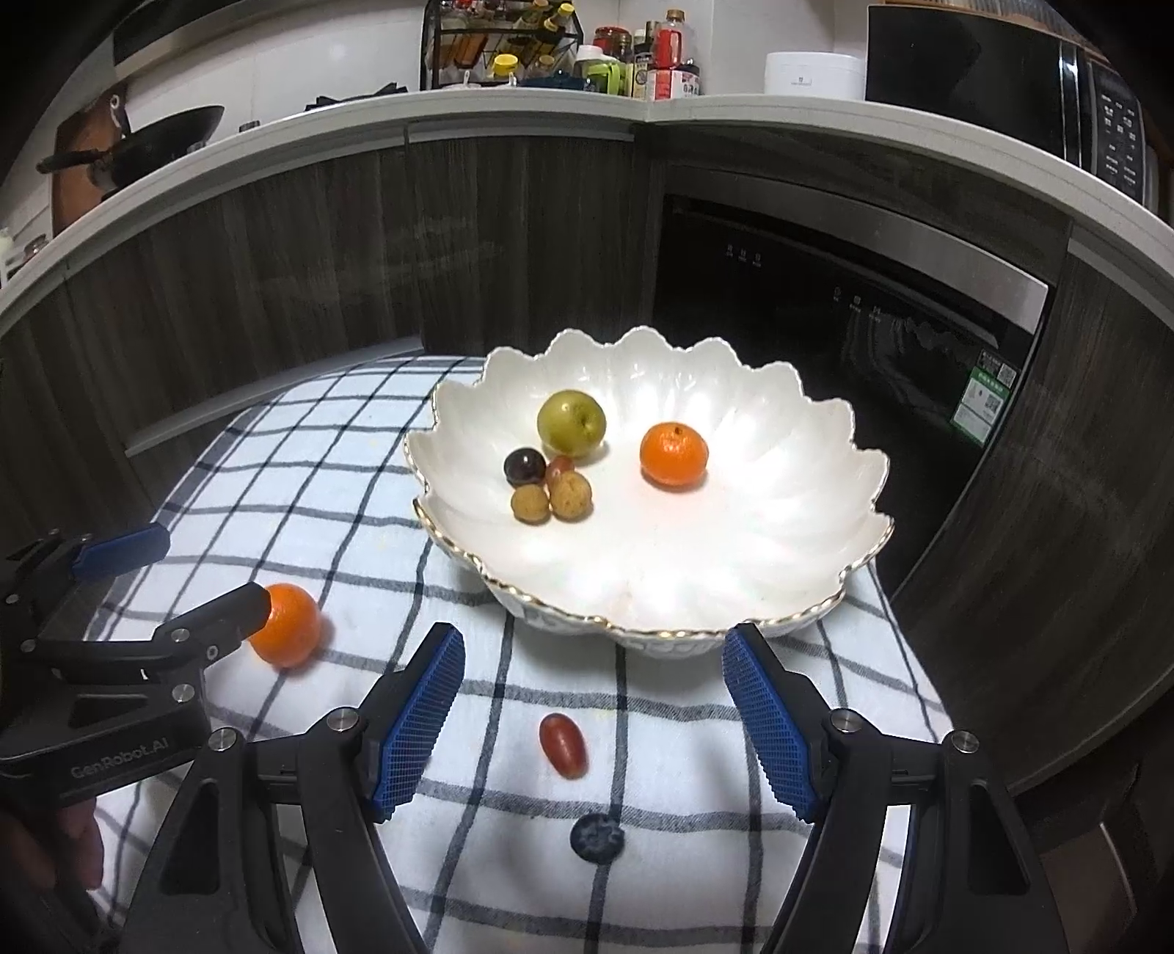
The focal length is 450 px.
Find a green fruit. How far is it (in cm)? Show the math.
Position in the image: (572, 425)
Edges: (543, 405), (601, 441)
Size in the image = sqrt((601 - 543)^2 + (441 - 405)^2) = 68 px
Physical size ≈ 4.7 cm
Depth = focal length * physical size / size in the image = 450 * 4.7 / 68 = 31.1 cm
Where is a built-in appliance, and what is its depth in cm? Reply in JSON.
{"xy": [890, 316], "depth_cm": 36.7}
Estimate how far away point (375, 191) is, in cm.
46.0
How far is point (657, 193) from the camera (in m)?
0.621
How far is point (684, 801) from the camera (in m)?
0.161
